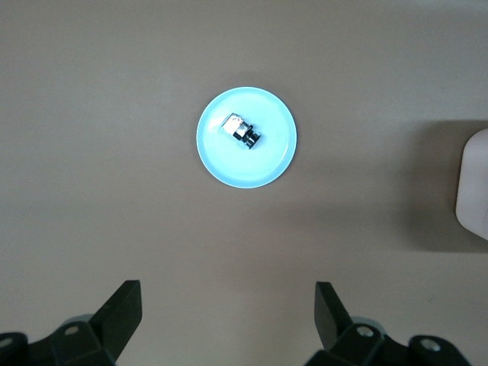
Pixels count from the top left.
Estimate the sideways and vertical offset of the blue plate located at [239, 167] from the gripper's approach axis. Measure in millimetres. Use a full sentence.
In gripper coordinates, pointing the fingers straight at the blue plate located at [239, 167] calls for a shift of 3 mm to the left and 63 mm up.
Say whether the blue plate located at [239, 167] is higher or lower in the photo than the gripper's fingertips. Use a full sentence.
The blue plate located at [239, 167] is higher in the photo.
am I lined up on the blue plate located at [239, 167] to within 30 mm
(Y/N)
N
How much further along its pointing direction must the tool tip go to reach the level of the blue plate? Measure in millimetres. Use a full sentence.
Moving straight along its axis, the tool tip reaches the level of the blue plate after 413 mm.
